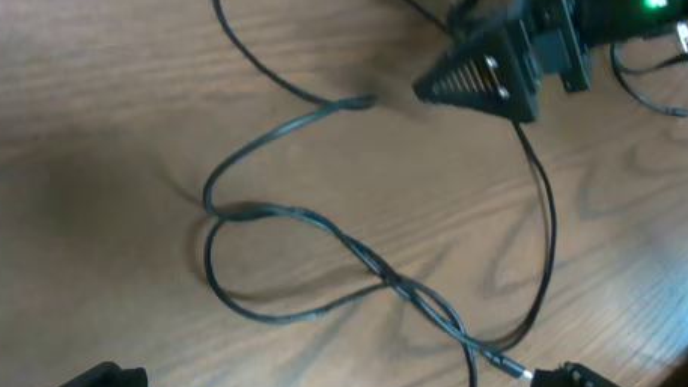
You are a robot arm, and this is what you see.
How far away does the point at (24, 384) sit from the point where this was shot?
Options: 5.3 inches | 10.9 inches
10.9 inches

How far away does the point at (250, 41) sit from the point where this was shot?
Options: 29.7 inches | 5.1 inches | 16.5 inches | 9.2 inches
16.5 inches

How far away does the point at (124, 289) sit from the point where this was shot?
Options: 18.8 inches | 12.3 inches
12.3 inches

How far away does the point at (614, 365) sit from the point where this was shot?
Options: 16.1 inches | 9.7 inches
16.1 inches

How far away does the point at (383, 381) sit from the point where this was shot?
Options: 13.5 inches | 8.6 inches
13.5 inches

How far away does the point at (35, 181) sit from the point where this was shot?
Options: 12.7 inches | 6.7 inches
12.7 inches

